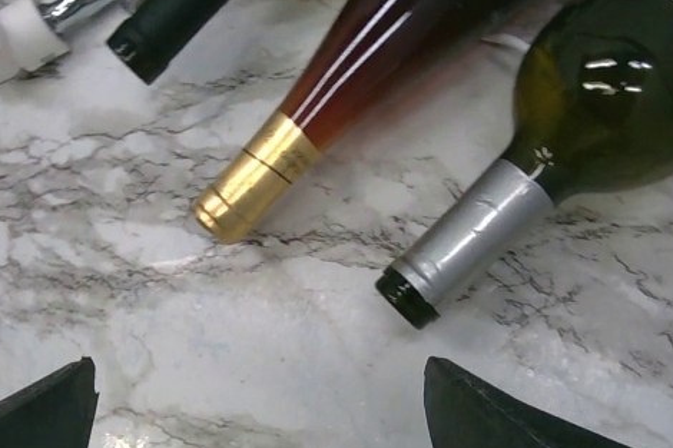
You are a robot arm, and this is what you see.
### If the white cap at (9, 42) stays put and the bottle at (623, 89) is nudged so they separate, which way is the bottle at (623, 89) nudged, left or right, as the camera sees it?
right

### To slide the bottle at (623, 89) horizontally in the image until it touches the white cap at (9, 42), which way does the bottle at (623, 89) move, left or right?
left

